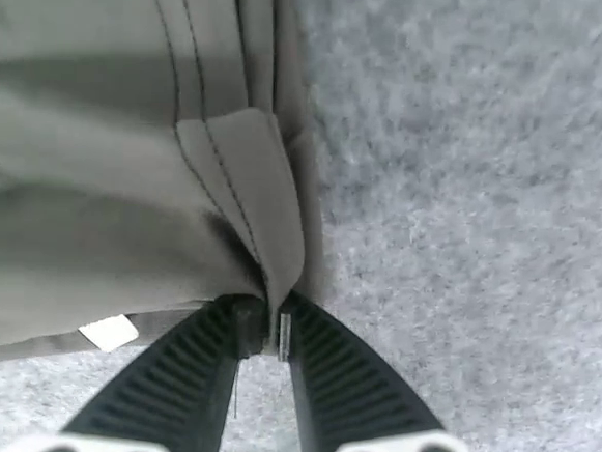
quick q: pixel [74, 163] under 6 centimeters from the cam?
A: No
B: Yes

A

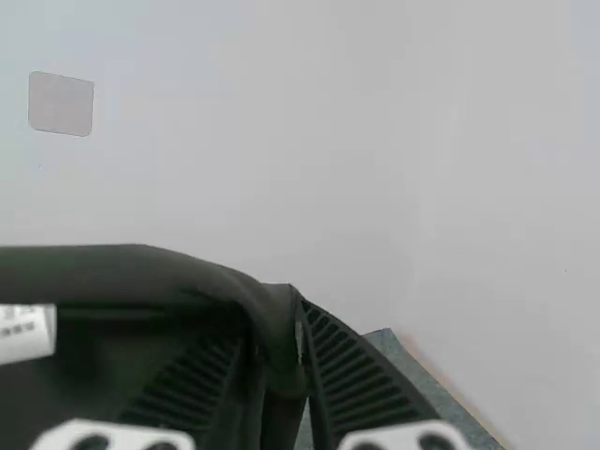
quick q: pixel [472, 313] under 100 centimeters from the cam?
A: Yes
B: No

A

